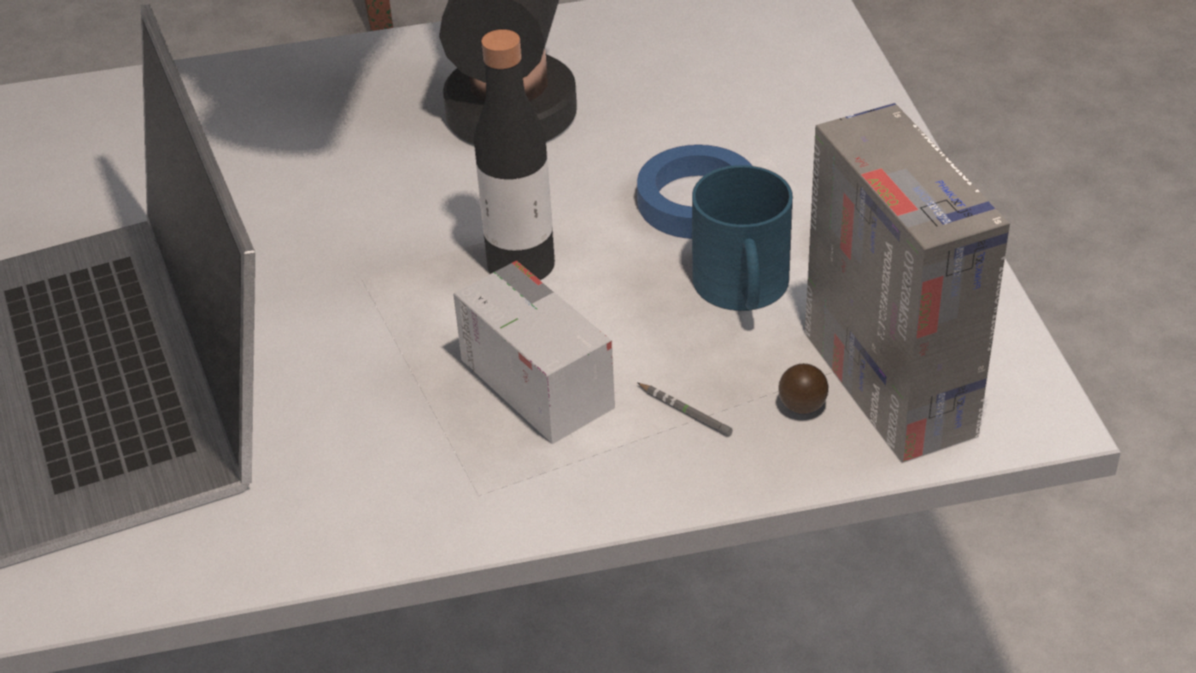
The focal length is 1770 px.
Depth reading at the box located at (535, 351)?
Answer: 4.5 ft
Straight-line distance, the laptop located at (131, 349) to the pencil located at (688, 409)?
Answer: 1.5 ft
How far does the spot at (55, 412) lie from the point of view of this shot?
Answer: 4.7 ft
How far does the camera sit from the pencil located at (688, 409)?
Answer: 4.6 ft
